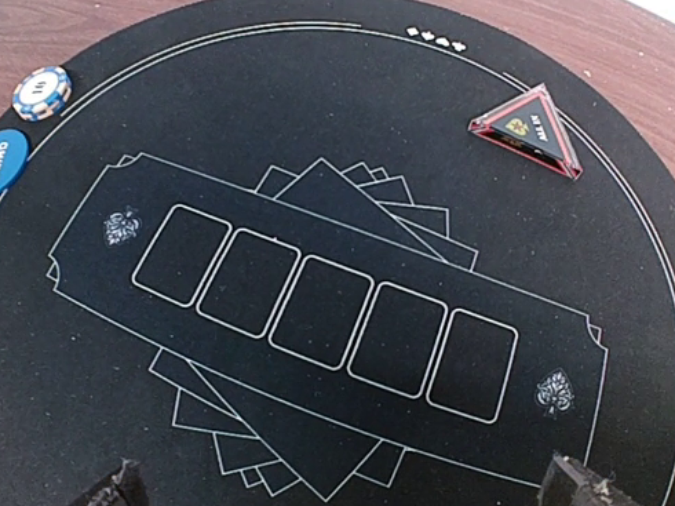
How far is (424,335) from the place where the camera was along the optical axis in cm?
20.0

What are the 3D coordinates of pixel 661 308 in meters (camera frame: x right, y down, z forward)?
(0.177, 0.031, 0.211)

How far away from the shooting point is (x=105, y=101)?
0.25 meters

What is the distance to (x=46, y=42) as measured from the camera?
0.915 feet

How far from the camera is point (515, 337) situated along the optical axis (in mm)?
202

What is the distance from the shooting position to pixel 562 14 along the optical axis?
0.33m

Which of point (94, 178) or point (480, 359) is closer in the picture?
point (480, 359)

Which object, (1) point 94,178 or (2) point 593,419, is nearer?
(2) point 593,419

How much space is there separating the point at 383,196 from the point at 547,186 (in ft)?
0.31

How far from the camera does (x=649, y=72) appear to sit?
305mm

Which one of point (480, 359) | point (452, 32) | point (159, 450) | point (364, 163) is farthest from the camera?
point (452, 32)

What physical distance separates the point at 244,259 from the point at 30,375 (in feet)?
0.38

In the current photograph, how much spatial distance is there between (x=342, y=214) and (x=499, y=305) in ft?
0.28

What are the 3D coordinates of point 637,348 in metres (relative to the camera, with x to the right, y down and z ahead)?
(0.152, 0.049, 0.201)

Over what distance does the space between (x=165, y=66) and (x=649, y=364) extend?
325 millimetres

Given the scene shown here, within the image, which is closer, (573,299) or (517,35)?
(573,299)

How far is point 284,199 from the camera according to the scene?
0.741ft

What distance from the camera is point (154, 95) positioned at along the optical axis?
0.25m

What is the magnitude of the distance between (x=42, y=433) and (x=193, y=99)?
0.19 m

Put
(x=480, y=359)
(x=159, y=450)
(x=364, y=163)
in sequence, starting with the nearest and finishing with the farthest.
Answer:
(x=159, y=450) → (x=480, y=359) → (x=364, y=163)

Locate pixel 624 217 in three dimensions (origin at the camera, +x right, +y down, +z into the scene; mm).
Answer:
(166, -20, 235)

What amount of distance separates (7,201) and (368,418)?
22.2 centimetres

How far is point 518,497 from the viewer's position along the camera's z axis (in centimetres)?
17.0
